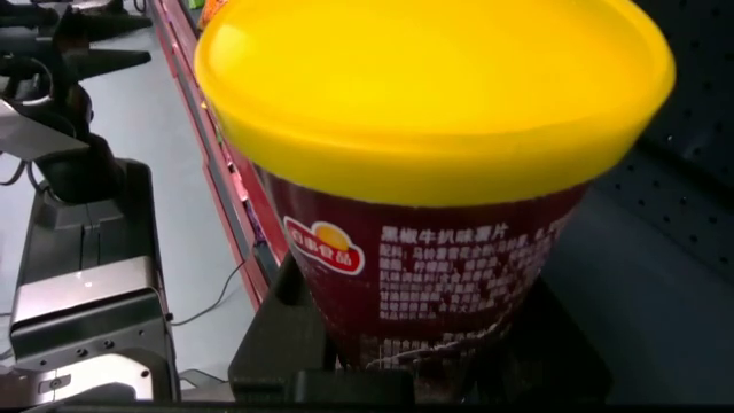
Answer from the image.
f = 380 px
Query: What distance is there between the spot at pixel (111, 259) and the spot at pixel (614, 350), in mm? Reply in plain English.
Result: Around 544 mm.
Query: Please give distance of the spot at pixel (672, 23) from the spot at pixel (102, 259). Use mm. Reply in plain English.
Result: ~647 mm
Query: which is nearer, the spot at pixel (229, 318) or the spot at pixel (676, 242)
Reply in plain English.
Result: It looks like the spot at pixel (676, 242) is nearer.
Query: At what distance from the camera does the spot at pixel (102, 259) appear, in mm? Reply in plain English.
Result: Maybe 470 mm.
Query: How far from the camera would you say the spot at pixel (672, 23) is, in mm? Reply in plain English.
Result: Estimated at 307 mm.
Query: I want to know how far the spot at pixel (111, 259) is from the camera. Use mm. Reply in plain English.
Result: Its depth is about 471 mm.
